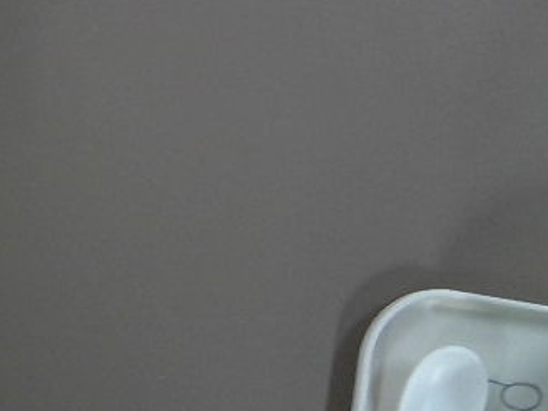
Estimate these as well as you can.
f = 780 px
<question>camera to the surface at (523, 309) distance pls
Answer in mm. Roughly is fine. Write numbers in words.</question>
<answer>Three hundred fifty-five millimetres.</answer>
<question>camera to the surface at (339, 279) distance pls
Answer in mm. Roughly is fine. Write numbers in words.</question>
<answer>Three hundred thirty-nine millimetres.</answer>
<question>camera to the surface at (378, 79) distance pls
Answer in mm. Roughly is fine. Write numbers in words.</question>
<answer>Three hundred forty-two millimetres.</answer>
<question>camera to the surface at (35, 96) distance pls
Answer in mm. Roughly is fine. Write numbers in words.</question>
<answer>Three hundred four millimetres.</answer>
